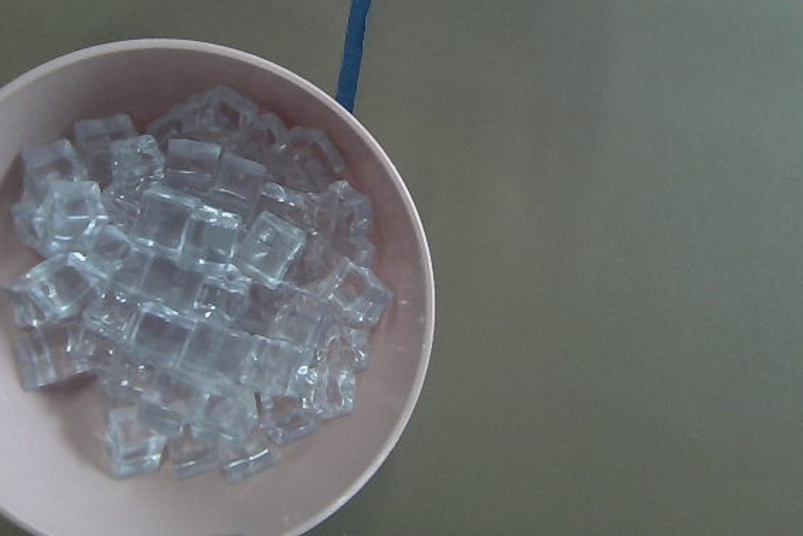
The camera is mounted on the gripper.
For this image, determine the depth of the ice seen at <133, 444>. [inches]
around 11.5 in
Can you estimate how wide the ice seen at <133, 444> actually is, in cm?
around 2.5 cm
